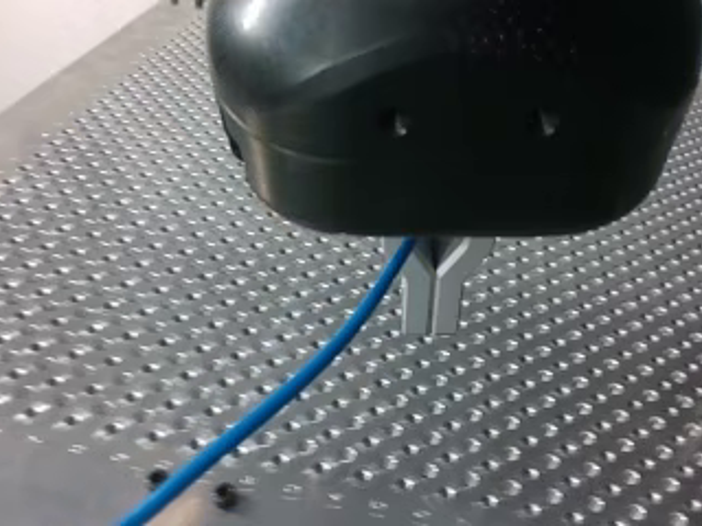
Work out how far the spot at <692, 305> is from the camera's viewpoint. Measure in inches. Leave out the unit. 17.2
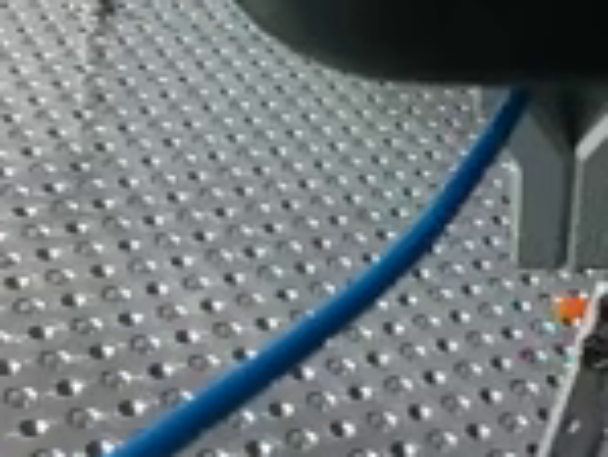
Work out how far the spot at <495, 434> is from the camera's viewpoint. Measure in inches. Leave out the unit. 15.6
